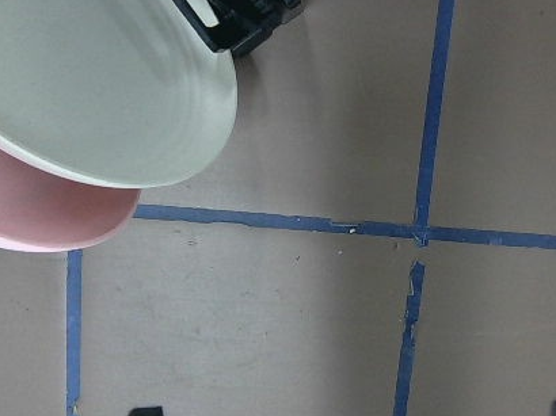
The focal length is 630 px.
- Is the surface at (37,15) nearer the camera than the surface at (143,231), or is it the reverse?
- That would be the surface at (37,15).
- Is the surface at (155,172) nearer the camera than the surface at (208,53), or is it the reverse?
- That would be the surface at (155,172).
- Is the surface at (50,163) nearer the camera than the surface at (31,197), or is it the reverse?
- That would be the surface at (50,163).
